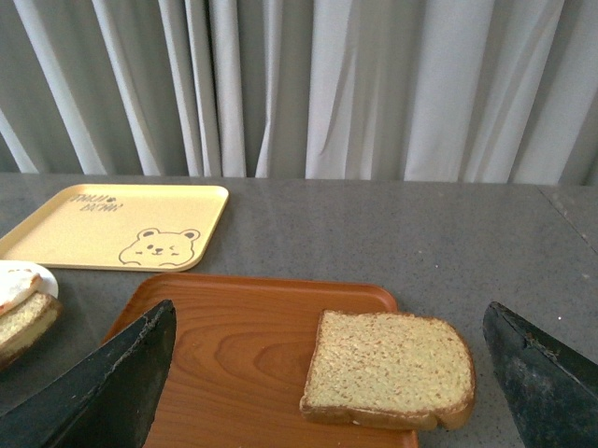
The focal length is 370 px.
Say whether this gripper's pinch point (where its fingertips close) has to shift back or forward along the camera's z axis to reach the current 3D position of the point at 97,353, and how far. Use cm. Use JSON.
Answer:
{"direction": "back", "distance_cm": 2.5}

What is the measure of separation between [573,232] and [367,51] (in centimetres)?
40.8

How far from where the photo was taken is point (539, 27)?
50.1 cm

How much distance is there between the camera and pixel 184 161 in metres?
0.728

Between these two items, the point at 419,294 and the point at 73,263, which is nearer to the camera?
the point at 419,294

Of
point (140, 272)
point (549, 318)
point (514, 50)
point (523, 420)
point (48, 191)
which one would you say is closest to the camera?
point (523, 420)

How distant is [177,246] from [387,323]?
31.1cm

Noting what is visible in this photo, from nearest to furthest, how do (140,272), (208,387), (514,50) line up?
(208,387) < (140,272) < (514,50)

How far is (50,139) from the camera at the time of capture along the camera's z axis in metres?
0.732

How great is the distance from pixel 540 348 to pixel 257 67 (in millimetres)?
619

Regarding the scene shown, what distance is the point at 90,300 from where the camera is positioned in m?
0.444

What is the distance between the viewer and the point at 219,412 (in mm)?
324

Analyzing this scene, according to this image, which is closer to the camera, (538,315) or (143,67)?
(538,315)

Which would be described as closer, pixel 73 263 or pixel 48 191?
pixel 73 263

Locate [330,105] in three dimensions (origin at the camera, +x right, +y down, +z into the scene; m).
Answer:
(0.051, -0.201, 0.605)

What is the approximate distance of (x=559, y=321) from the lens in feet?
1.326

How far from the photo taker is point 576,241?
1.734ft

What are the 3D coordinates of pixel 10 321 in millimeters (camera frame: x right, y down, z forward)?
(-261, 84, 333)

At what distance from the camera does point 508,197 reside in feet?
2.092

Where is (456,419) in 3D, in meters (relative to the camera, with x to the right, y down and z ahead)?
(0.124, 0.151, 0.291)

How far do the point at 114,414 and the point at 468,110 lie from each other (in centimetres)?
62.6

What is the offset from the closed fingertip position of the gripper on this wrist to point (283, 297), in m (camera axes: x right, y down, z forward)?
(-0.026, 0.059, 0.341)

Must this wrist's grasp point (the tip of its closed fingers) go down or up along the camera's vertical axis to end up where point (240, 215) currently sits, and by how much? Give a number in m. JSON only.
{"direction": "up", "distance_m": 0.044}

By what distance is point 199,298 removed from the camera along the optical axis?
1.443 feet

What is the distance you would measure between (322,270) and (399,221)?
0.169 meters

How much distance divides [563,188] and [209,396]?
26.81 inches

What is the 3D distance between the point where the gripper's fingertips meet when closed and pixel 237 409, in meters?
0.272
